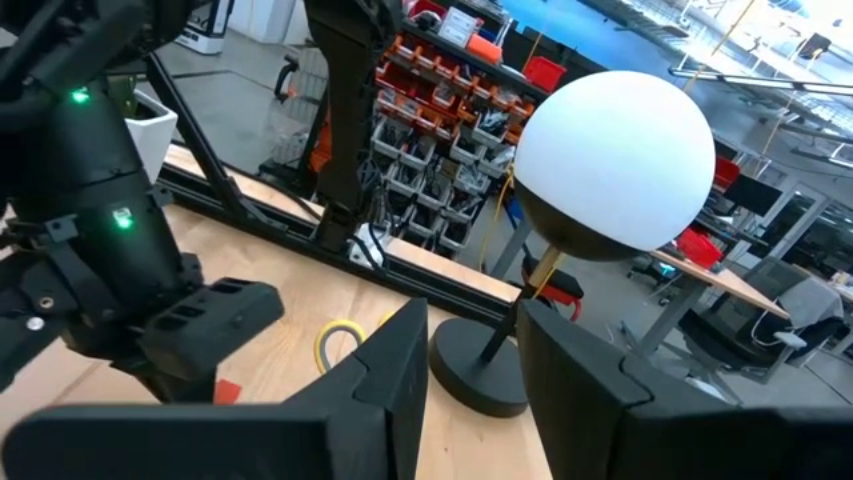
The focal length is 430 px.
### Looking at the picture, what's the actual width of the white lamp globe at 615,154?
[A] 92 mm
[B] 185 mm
B

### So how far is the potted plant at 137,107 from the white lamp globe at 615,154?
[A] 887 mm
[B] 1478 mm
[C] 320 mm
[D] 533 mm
D

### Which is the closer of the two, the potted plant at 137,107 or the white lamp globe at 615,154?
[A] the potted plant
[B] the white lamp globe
B

